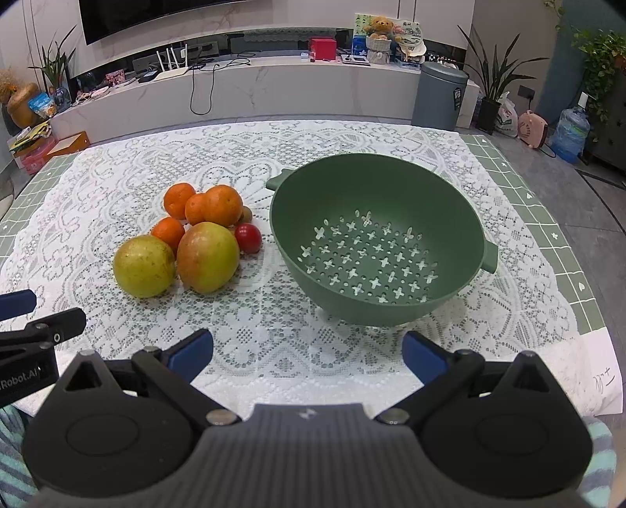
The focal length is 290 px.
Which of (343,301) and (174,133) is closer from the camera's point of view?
(343,301)

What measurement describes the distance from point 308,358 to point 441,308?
0.475ft

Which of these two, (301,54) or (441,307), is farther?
(301,54)

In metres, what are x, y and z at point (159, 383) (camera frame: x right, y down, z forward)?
(-0.040, 0.032, 0.067)

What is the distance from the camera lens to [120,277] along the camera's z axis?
9.76 inches

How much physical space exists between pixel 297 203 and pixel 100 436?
10.69 inches

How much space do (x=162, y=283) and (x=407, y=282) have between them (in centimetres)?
25.0

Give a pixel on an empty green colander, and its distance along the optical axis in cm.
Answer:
(376,235), 33.9 cm

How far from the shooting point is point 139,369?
0.240ft

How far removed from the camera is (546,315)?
26.4 centimetres

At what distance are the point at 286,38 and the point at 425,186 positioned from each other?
65.30 inches

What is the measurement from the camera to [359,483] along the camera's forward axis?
0.122 ft

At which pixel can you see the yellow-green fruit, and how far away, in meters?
(144, 266), 0.246 meters

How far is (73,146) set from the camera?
128.4 cm

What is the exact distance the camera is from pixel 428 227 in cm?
30.5

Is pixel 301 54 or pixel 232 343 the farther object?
pixel 301 54

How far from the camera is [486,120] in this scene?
145.9cm

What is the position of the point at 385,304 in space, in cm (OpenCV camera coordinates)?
(5.1, 2.7, 18.6)

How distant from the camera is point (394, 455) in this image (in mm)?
43
